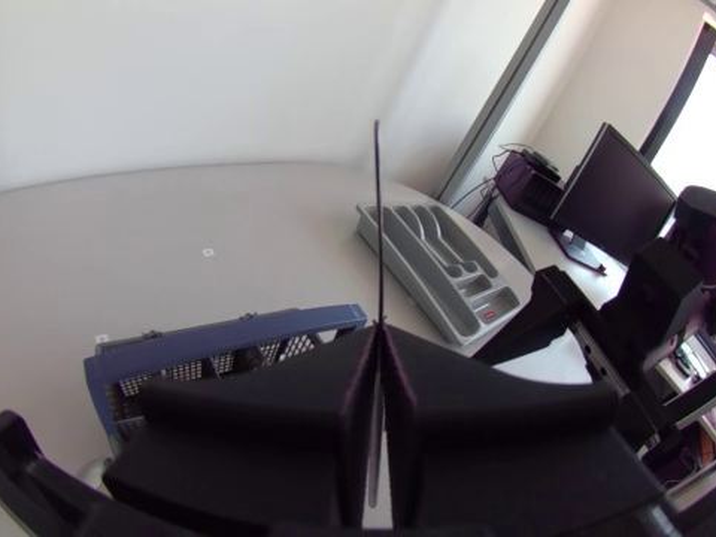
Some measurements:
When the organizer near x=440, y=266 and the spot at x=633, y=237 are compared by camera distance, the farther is the spot at x=633, y=237.
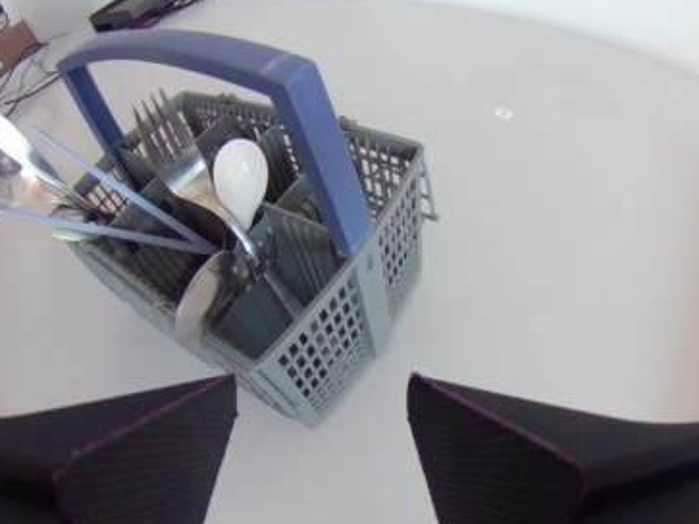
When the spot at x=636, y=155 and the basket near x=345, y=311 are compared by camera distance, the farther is the spot at x=636, y=155.
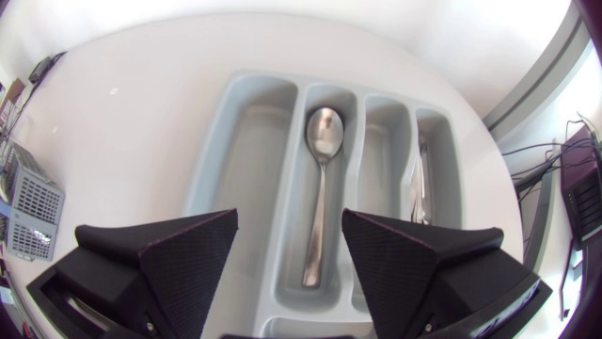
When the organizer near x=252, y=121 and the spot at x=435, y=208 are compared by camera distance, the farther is the organizer near x=252, y=121.
